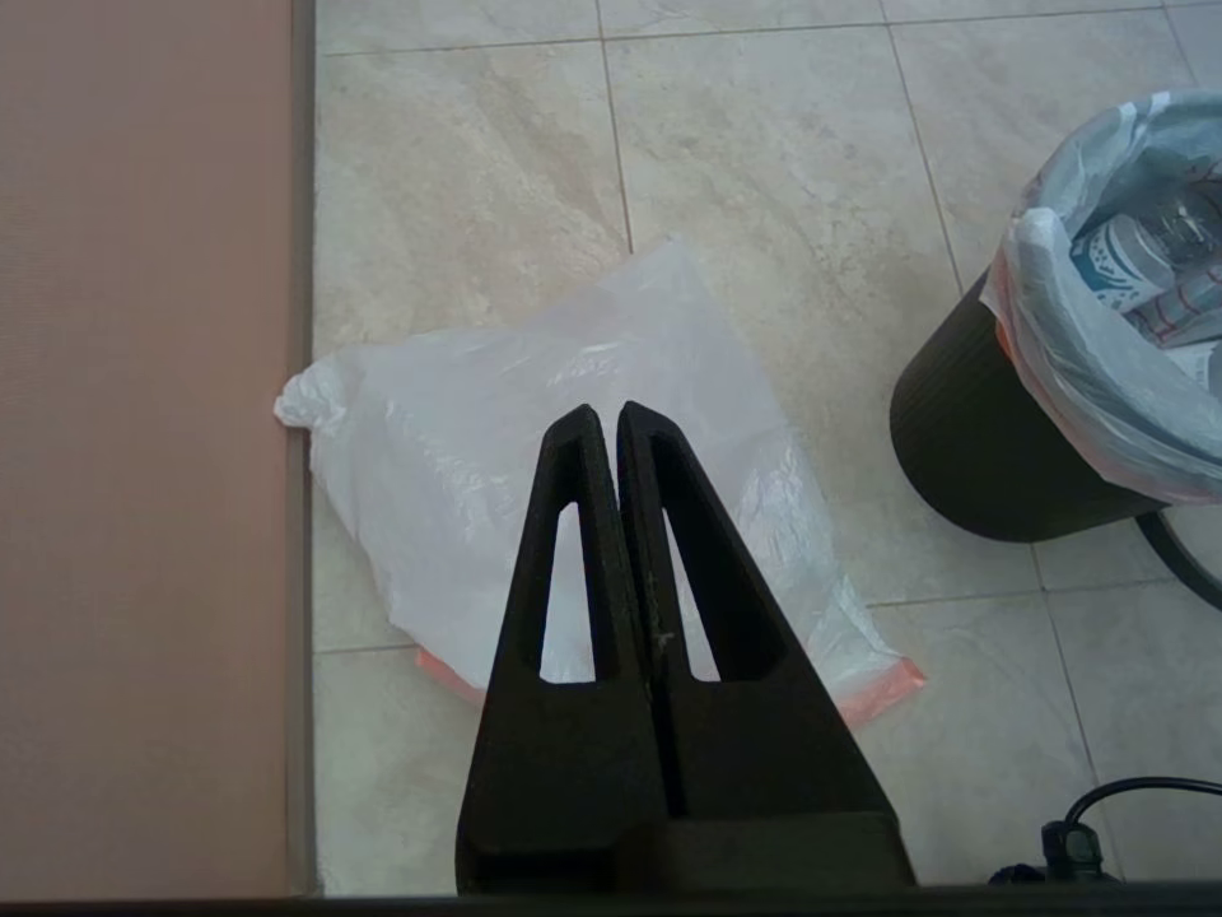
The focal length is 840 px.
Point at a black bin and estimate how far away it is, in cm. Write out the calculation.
Pixel: (997, 469)
Edge pixels: (923, 346), (1068, 533)
Size in pixels = sqrt((1068 - 923)^2 + (533 - 346)^2) = 237 px
Physical size: about 18.0 cm
Depth = focal length * physical size / size in pixels = 840 * 18.0 / 237 = 63.8 cm
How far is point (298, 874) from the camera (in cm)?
59.9
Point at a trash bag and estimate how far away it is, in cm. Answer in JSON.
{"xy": [1150, 428], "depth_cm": 43.9}
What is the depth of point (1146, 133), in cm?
50.8
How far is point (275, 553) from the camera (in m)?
0.591
